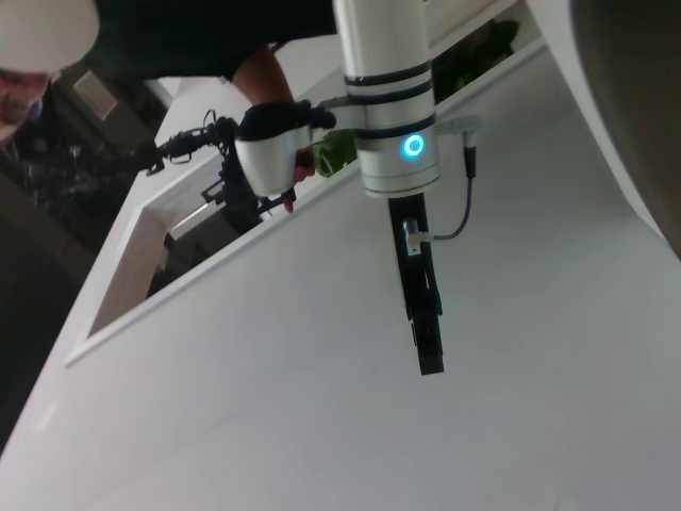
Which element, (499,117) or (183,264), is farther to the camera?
(183,264)

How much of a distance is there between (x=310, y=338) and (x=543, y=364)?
1.007ft

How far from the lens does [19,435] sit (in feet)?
3.575

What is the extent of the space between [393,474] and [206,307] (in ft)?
1.690

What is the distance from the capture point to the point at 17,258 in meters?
2.673

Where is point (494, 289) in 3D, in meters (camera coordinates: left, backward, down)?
(-0.160, -0.647, 0.031)

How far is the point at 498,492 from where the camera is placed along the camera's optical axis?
0.495 m

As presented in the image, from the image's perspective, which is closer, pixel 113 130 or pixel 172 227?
pixel 172 227

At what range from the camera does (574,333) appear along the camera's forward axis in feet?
1.814

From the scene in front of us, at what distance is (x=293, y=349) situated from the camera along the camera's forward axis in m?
0.784

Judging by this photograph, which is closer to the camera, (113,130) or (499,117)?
(499,117)

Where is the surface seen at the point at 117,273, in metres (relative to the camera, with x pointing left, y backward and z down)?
(0.432, -1.304, 0.030)

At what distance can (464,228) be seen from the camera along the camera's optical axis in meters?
0.746

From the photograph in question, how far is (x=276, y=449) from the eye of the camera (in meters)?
0.678

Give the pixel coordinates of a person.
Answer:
[266, 75]

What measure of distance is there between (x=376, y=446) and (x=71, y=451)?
55.0cm

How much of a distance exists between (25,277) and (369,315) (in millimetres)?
2334

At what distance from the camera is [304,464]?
63.8cm
